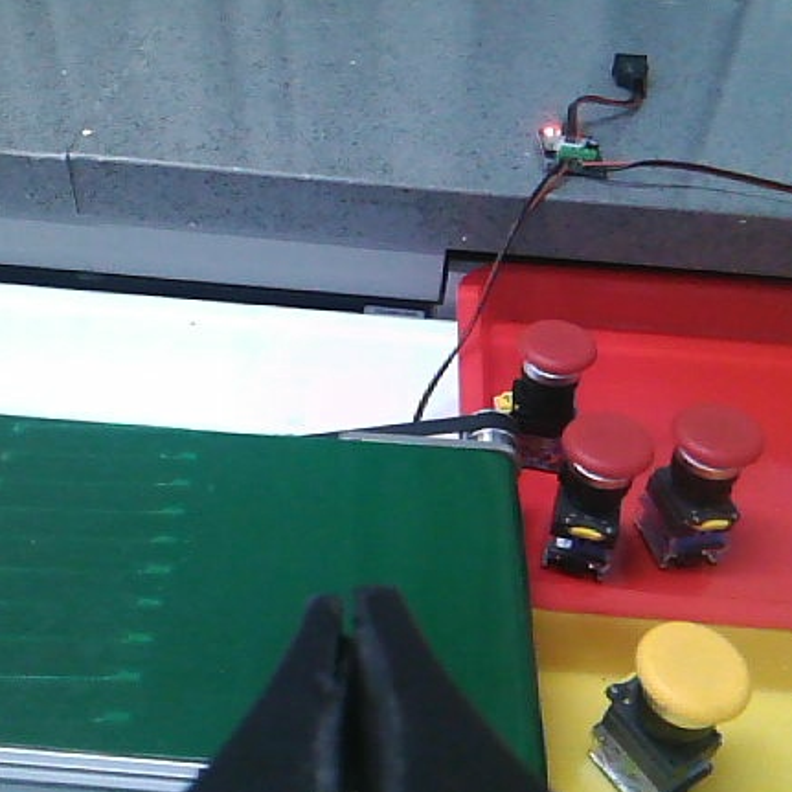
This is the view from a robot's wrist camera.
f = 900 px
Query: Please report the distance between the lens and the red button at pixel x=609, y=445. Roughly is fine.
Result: Estimated at 38 centimeters.
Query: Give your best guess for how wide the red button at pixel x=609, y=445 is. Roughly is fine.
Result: I'd estimate 4 centimeters.
